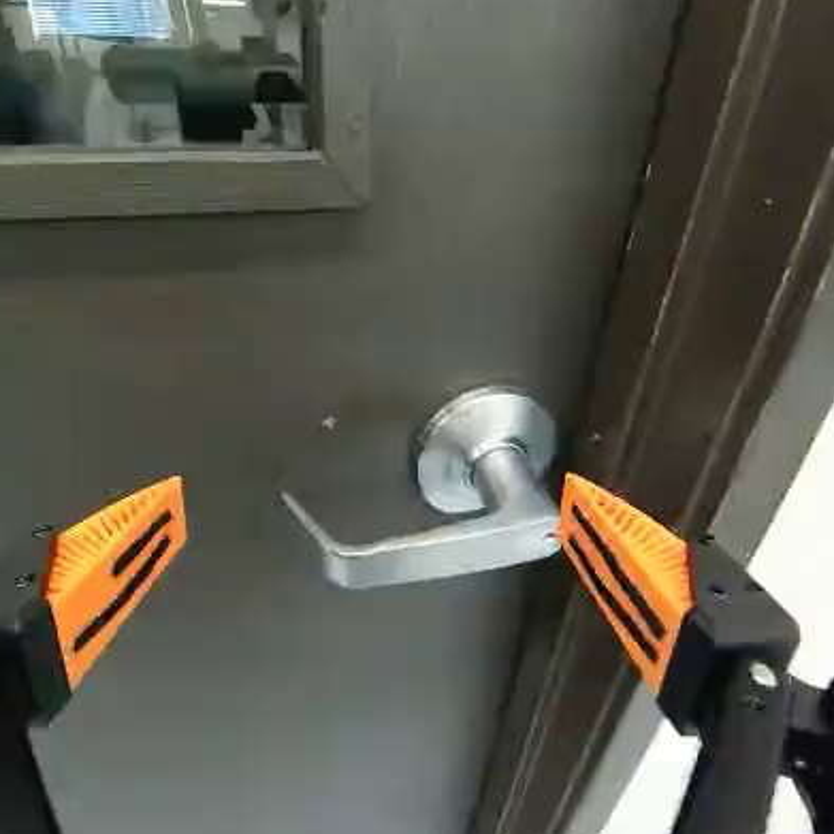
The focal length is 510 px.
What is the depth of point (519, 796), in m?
0.440
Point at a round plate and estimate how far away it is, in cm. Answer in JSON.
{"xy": [489, 417], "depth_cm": 27.6}
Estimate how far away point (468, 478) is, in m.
0.284
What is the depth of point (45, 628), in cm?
11.3
